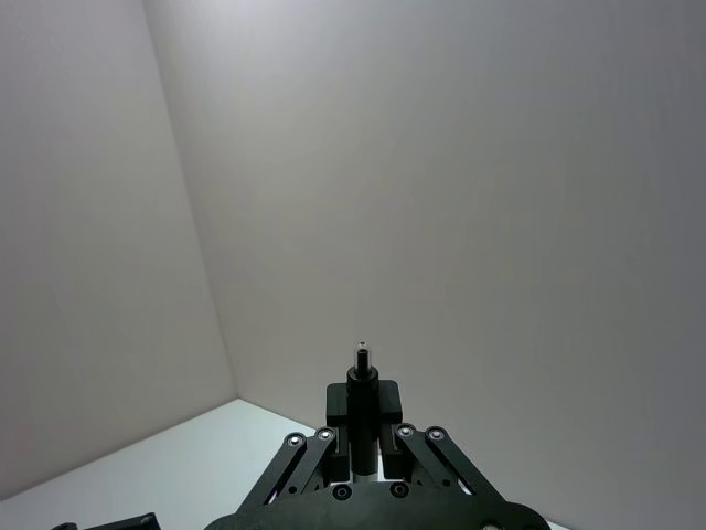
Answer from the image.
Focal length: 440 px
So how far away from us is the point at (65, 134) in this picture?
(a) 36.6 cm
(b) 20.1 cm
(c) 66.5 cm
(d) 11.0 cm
(c)
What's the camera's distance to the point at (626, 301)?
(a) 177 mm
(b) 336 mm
(b)
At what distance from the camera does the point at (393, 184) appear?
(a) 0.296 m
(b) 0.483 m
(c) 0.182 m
(b)
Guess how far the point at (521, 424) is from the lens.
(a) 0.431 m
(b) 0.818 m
(a)
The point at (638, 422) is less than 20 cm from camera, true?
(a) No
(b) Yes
(a)
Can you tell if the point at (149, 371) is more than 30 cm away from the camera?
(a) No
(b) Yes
(b)
